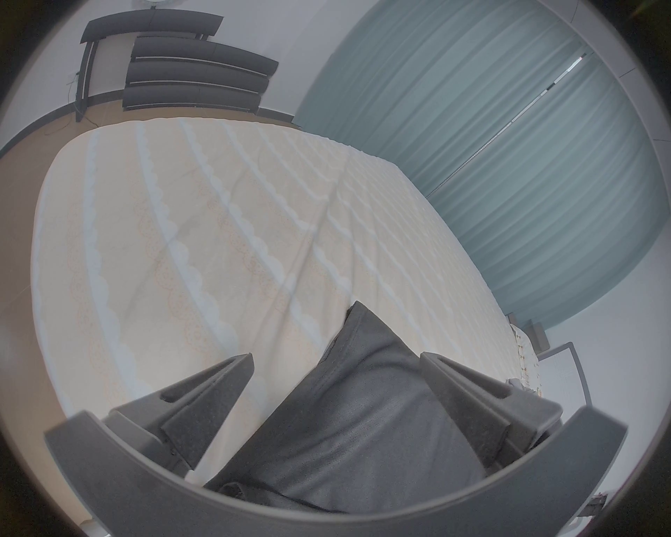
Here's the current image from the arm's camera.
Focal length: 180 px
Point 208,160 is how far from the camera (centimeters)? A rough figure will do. 20 cm
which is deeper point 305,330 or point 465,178 point 465,178
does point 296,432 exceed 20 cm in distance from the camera no
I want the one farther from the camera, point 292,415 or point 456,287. point 456,287
